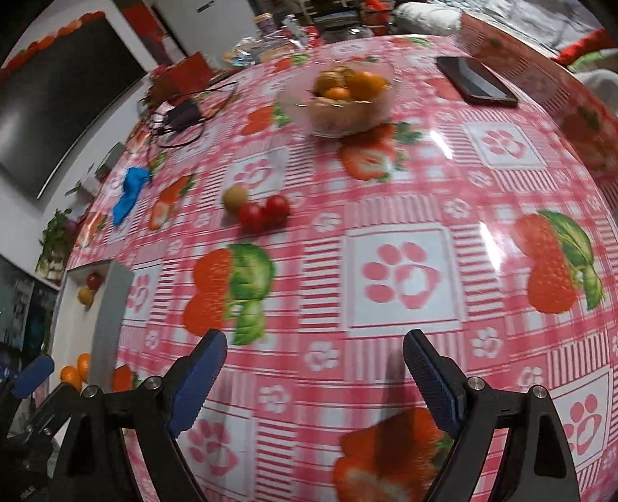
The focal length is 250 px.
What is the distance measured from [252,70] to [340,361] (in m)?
0.605

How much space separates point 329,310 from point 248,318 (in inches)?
2.26

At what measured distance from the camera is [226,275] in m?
0.188

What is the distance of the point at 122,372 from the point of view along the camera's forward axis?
0.584 feet

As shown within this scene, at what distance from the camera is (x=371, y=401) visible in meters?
0.113

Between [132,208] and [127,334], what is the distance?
0.219m

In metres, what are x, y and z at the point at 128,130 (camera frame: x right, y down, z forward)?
(-1.757, -1.198, 1.745)

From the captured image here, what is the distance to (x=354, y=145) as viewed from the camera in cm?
21.5

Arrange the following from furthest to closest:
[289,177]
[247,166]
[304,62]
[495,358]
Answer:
[304,62] > [247,166] > [289,177] > [495,358]

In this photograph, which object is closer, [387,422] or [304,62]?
[387,422]

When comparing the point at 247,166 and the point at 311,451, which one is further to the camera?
the point at 247,166

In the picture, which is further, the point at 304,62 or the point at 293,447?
the point at 304,62

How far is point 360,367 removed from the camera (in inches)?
4.92

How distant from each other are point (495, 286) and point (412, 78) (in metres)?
0.292

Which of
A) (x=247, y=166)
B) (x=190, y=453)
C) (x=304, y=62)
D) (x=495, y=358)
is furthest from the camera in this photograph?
(x=304, y=62)

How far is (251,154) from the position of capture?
262 millimetres

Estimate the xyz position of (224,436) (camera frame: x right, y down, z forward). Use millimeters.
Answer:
(-58, 123, 125)

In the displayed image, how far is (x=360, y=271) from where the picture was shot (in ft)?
0.504

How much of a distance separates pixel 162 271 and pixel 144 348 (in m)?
0.078

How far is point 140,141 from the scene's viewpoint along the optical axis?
45.1 cm

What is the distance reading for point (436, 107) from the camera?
213mm

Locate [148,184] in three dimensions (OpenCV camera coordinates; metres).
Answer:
(-0.267, -0.115, 0.342)

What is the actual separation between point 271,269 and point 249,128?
221 mm
